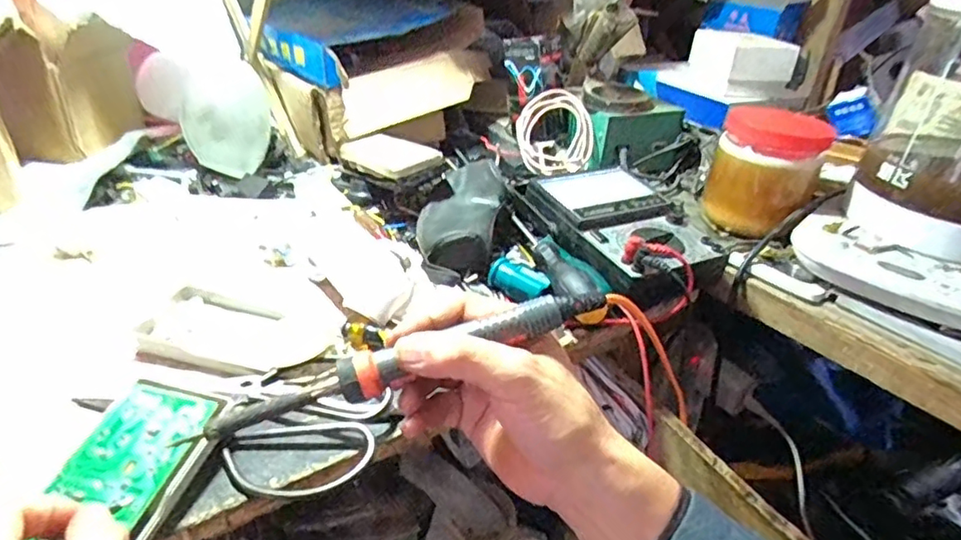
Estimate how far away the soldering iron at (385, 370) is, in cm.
31.6
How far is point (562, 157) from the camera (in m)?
0.67
